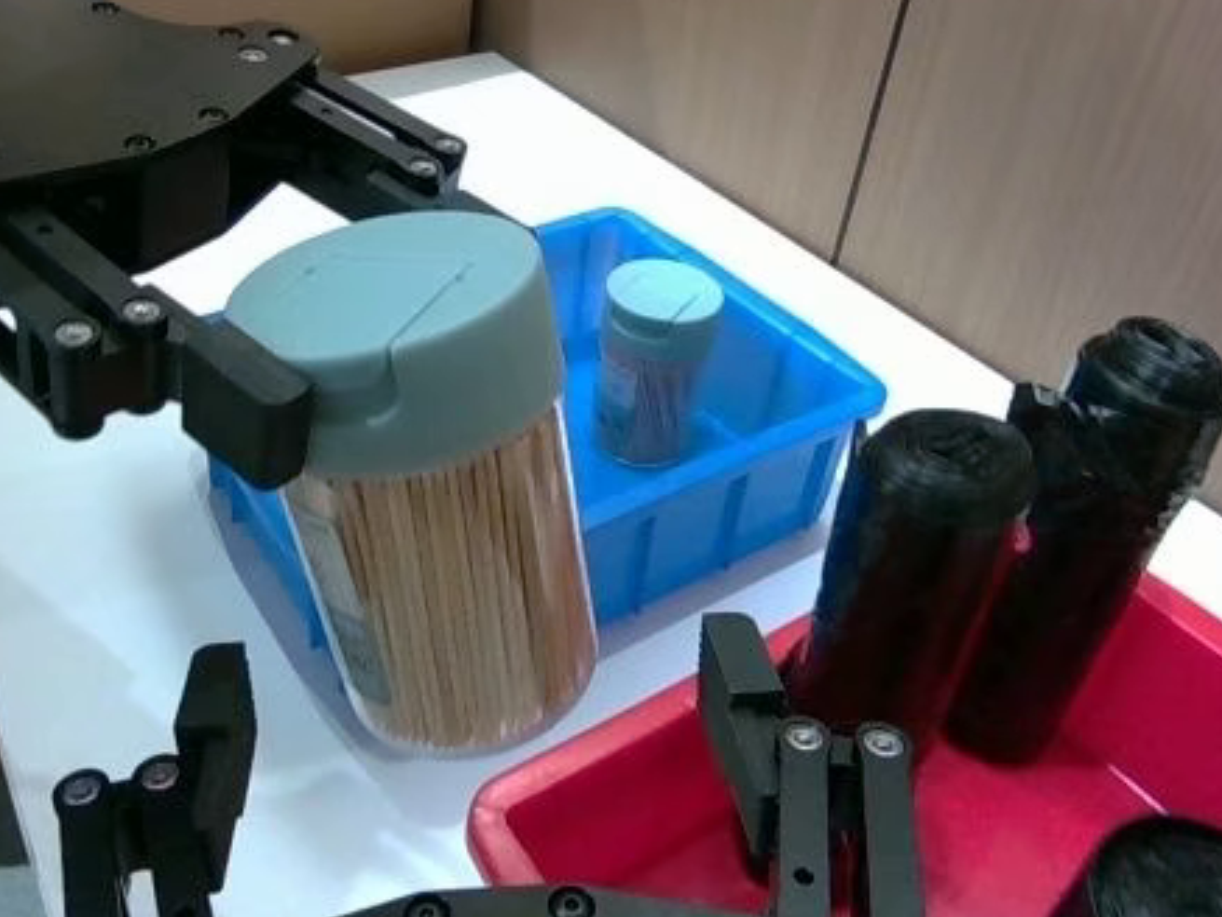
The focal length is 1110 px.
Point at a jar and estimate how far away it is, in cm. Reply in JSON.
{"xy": [434, 524], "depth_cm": 16.0}
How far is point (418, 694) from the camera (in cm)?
17.6
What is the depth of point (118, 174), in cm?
17.7
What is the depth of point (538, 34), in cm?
85.6
